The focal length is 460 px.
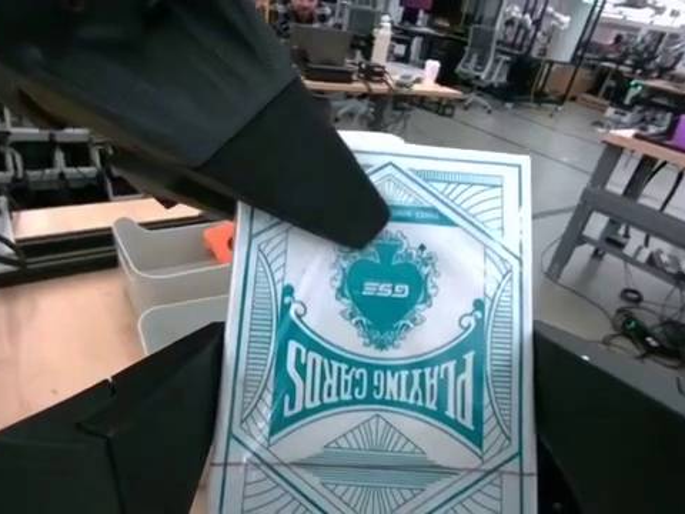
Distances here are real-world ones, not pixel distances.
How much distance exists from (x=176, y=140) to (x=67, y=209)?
2.247 feet

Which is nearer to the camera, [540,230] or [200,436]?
[200,436]

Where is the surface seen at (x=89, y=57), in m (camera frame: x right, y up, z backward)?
(-0.046, 0.036, -0.082)

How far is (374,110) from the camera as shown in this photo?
2.912 metres

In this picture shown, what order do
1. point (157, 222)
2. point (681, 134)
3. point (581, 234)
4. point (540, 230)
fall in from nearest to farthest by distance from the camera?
point (157, 222) < point (681, 134) < point (581, 234) < point (540, 230)

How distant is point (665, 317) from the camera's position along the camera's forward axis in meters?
2.430

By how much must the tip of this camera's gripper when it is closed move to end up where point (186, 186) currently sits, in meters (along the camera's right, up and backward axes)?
(-0.048, 0.038, -0.011)

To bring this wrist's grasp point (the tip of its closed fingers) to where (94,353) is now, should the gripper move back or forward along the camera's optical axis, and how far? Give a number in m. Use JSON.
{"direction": "forward", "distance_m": 0.335}

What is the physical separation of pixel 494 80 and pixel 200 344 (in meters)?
6.767

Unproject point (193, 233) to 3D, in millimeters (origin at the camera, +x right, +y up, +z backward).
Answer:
(-185, 29, -562)

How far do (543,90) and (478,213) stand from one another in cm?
689.8

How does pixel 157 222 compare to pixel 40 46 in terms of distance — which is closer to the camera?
pixel 40 46

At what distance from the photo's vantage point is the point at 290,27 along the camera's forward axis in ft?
7.915

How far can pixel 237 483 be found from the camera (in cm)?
8.7

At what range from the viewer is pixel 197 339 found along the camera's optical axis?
9.2 cm

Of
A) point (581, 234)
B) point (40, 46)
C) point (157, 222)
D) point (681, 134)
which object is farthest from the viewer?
point (581, 234)

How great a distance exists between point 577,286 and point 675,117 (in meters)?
0.978

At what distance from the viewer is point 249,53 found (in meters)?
0.091

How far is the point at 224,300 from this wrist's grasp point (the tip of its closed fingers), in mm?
339

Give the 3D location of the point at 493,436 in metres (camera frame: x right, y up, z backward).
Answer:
(0.030, -0.036, -0.093)

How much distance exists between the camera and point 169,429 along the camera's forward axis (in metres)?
0.073

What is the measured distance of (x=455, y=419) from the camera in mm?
93

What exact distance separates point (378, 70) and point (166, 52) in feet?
9.514

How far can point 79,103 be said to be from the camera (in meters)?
0.081

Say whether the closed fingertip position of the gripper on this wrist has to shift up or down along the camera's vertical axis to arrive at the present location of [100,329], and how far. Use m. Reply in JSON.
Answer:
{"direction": "down", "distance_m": 0.057}

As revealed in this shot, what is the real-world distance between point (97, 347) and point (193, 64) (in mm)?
440

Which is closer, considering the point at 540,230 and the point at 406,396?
the point at 406,396
